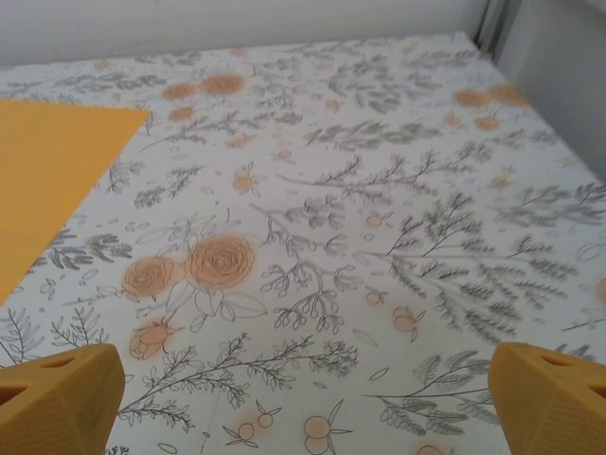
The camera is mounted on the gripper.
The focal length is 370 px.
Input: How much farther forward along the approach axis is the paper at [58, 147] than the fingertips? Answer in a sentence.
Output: In the pointing direction, the distance still to close between the jaws and the paper at [58, 147] is 22.0 cm.
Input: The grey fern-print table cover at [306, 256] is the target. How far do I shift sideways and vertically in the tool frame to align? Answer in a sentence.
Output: The in-plane displacement from the gripper axis to the grey fern-print table cover at [306, 256] amounts to 0.1 cm to the right and 4.0 cm down.
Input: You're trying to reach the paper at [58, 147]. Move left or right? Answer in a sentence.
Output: For alignment with the paper at [58, 147], the direction of travel is left.
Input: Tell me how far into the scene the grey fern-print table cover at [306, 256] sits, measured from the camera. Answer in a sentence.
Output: From the lens, the grey fern-print table cover at [306, 256] is about 21.8 cm away.
